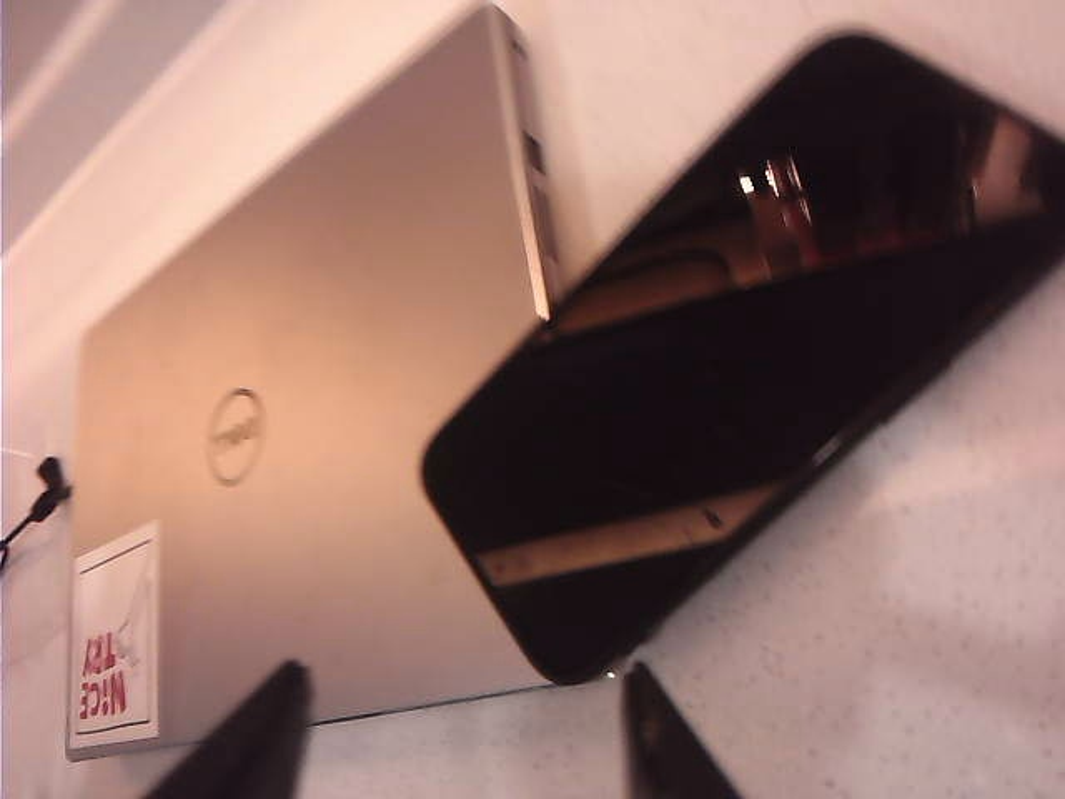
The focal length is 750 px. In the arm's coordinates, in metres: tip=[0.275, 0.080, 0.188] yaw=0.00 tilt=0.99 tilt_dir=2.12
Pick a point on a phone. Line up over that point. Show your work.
Phone: at (749, 333)
Going straight down, the gripper lands at: (800, 652)
Gap right in the picture ≈ 0.001 m
Gap up in the picture ≈ 0.073 m
Picture right, in the arm's axes = (cos(yaw), sin(yaw)) = (cos(0.00), sin(0.00)) = (1.000, 0.000)
Picture up, in the arm's axes = (-sin(yaw), cos(yaw)) = (0.000, 1.000)
Move = gap right * picture right + gap up * picture up = 0.001 * (1.000, 0.000) + 0.073 * (0.000, 1.000) = (0.001, 0.073) m
New position = tip + move = (0.275, 0.080) + (0.001, 0.073) = (0.276, 0.153) m
Length of the move = sqrt(0.001^2 + 0.073^2) = 0.073 m
Already lined up (within 0.02 m)? 0.073 >= 0.02, so no
